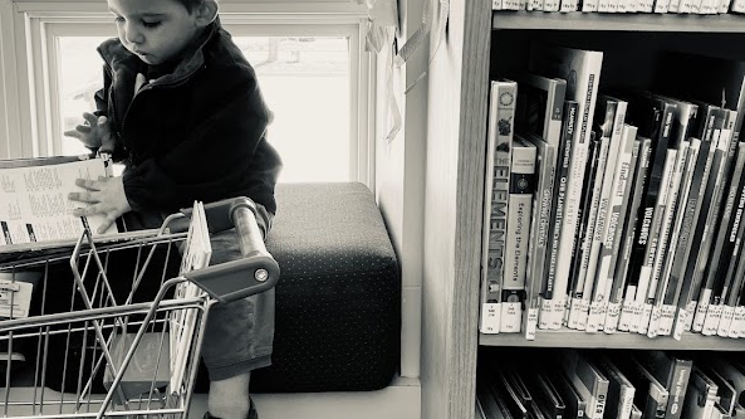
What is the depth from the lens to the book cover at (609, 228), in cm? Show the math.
Opposite edges: (628, 124), (589, 333)
Actual span across the view ≈ 30.9 cm
Span in the image = √((628 - 589)² + (333 - 124)²) = 213 px
Focal length ≈ 870 px
Distance from the camera = focal length · actual span / span in the image = 870 · 30.9 / 213 = 126.2 cm
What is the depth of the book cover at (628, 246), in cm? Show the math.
Opposite edges: (646, 139), (607, 331)
Actual span across the view ≈ 28.7 cm
Span in the image = √((646 - 607)² + (331 - 139)²) = 196 px
Distance from the camera = focal length · actual span / span in the image = 870 · 28.7 / 196 = 127.4 cm
